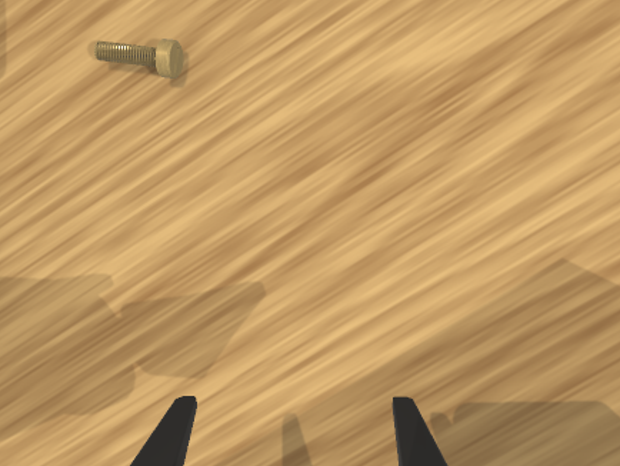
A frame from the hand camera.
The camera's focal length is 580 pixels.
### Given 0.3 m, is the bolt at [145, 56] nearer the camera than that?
yes

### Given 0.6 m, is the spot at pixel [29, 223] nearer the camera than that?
yes

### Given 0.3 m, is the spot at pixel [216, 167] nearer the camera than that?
yes

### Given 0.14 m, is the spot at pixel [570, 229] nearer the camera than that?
no

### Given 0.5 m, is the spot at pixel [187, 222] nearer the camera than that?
yes

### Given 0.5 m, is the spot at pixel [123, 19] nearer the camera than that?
yes

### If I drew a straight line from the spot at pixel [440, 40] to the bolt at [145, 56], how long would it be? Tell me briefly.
About 0.119 m apart.

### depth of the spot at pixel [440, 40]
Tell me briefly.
I'd estimate 0.230 m.

